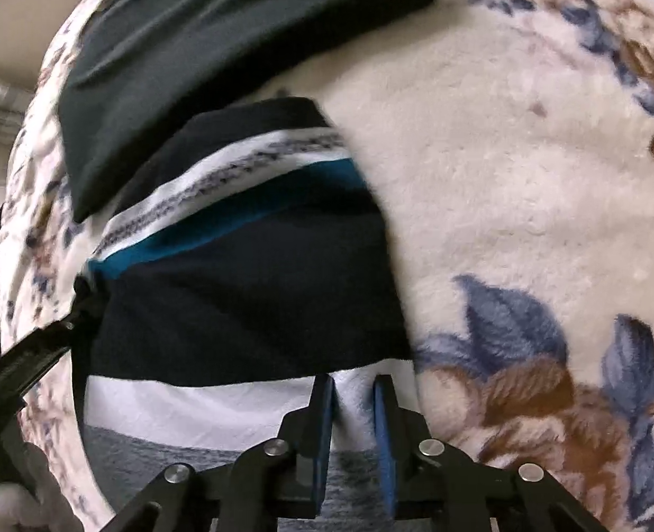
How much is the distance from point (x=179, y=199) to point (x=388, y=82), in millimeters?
131 millimeters
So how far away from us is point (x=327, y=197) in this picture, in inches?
6.0 inches
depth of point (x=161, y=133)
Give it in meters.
0.195 meters
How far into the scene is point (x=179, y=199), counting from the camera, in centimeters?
17.1 centimeters
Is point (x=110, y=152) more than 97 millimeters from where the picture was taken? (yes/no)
yes
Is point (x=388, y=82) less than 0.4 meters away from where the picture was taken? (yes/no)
yes
